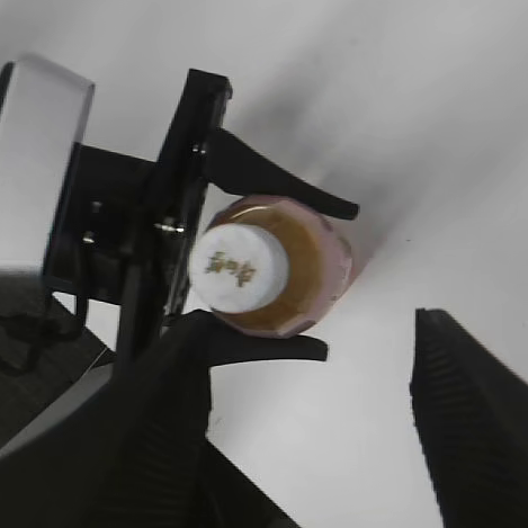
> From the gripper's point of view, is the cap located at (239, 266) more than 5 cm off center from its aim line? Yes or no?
no
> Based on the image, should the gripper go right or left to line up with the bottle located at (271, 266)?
left
